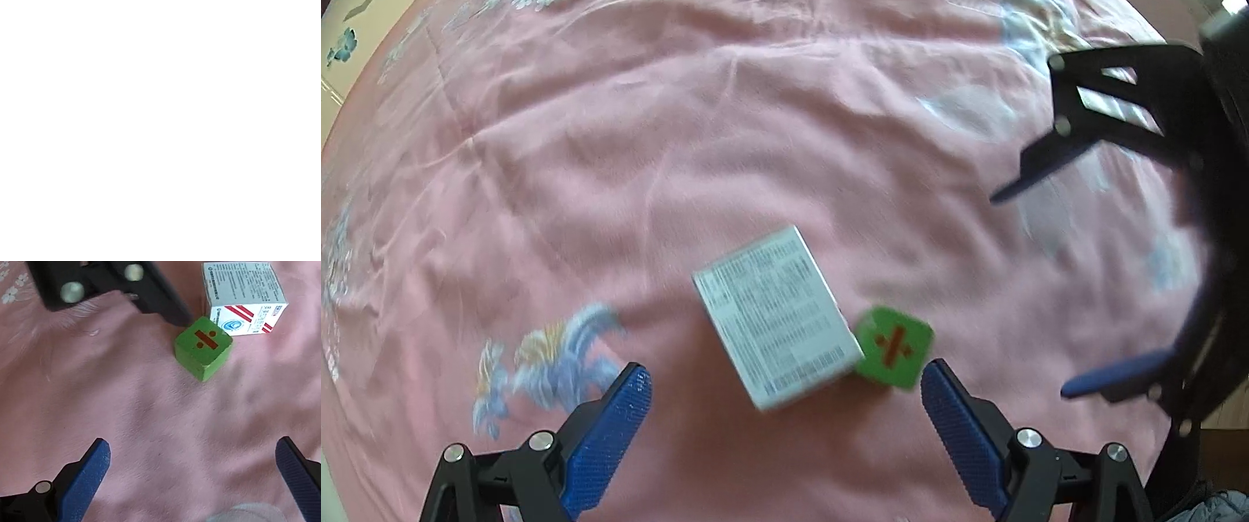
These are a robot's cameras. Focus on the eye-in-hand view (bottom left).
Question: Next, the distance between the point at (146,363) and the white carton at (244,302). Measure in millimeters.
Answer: About 82 mm.

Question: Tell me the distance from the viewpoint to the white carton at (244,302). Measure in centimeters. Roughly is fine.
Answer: Maybe 13 cm.

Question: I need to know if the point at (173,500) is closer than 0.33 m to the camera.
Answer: yes

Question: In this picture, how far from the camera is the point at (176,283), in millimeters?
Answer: The camera is 185 mm from the point at (176,283).

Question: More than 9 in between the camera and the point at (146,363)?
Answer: no

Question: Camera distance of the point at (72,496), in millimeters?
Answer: The camera is 75 mm from the point at (72,496).

